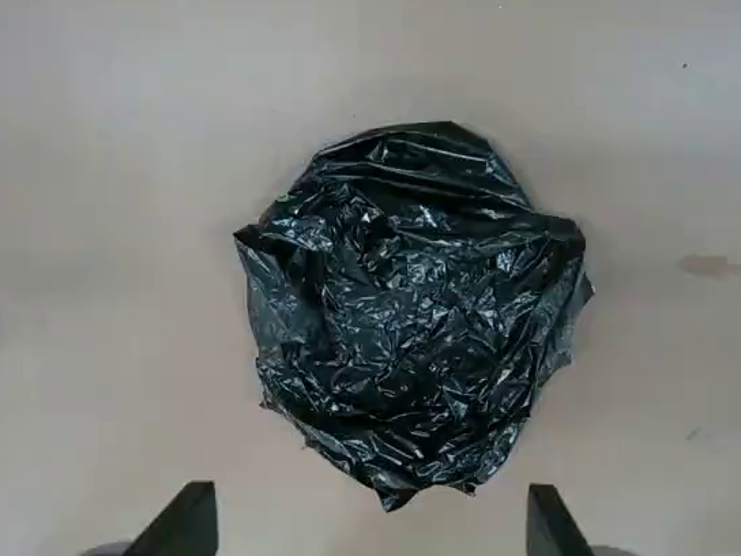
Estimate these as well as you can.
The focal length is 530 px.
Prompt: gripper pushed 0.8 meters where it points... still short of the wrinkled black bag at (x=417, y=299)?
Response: No

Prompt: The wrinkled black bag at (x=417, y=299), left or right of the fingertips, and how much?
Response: Right: 0.016 meters

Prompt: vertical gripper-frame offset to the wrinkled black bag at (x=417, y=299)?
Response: Up: 0.023 meters

